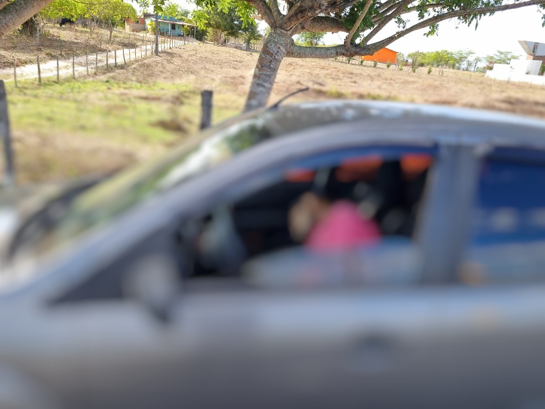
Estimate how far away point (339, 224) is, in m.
1.85
